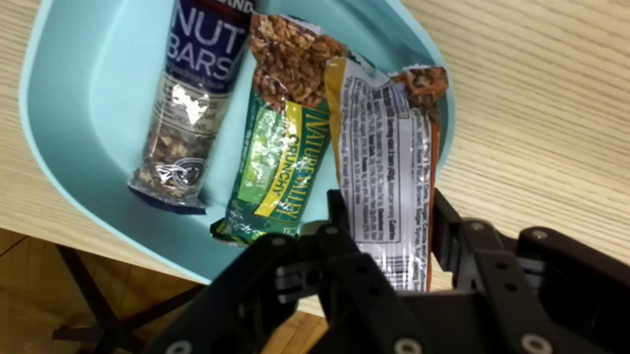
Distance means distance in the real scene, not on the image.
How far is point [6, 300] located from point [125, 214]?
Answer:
168.1 cm
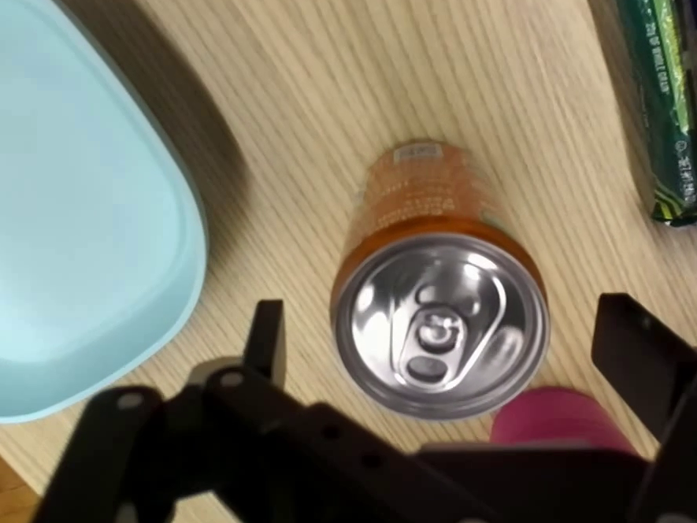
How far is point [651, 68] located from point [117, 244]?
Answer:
22.3 cm
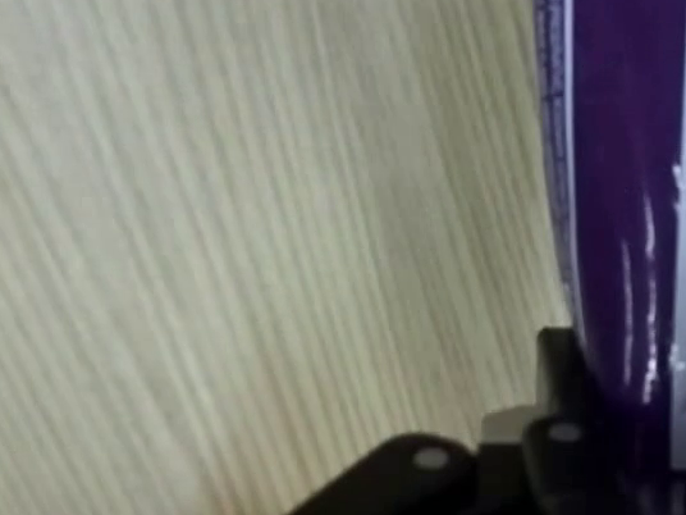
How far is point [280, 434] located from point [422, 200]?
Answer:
7.8 cm
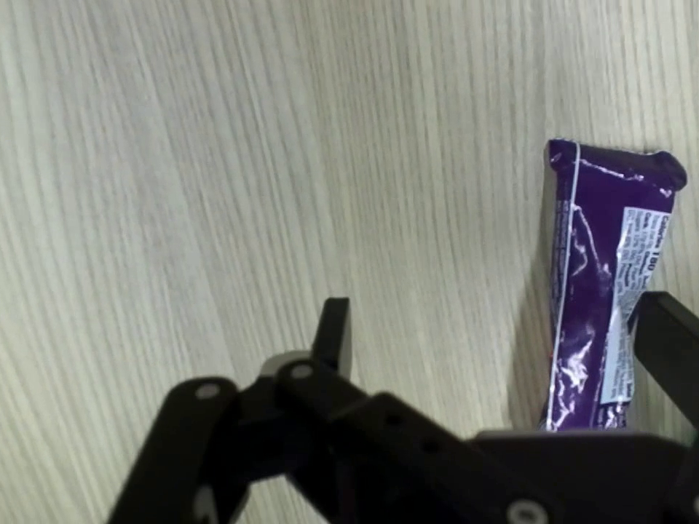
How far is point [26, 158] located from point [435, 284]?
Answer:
16.7 cm
